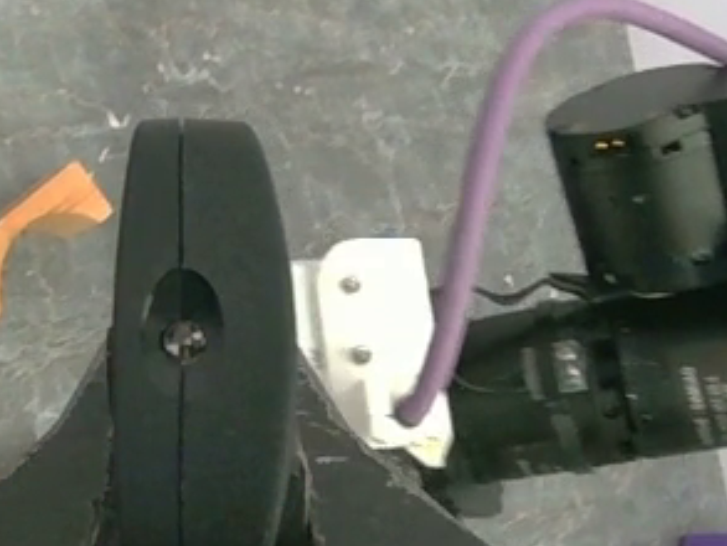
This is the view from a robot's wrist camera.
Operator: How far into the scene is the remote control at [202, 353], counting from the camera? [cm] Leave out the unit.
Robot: 7.8
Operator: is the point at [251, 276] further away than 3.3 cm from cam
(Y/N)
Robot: Y
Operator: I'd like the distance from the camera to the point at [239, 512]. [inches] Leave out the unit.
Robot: 3.1
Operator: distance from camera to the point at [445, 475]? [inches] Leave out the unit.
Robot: 14.1
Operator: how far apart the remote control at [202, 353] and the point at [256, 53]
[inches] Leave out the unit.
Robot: 18.2
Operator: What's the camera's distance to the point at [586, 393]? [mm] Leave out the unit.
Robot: 344
